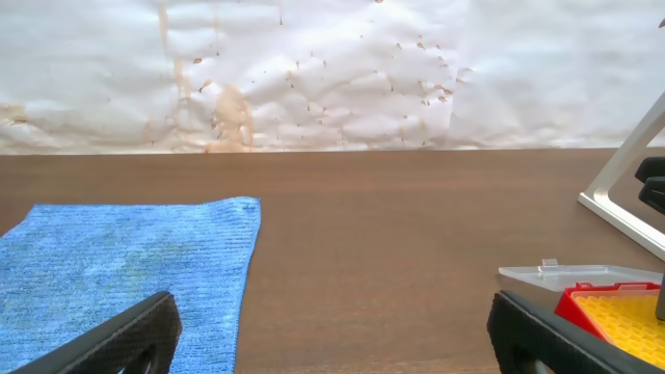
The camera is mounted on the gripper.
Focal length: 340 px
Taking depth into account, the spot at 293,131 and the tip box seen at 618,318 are 19.5 inches apart.
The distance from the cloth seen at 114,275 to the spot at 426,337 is 12.0 inches.
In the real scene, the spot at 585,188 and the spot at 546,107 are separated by 7.2 inches, point to point.
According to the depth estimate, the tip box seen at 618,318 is 9.3 inches from the camera.
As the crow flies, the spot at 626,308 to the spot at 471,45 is 17.9 inches.
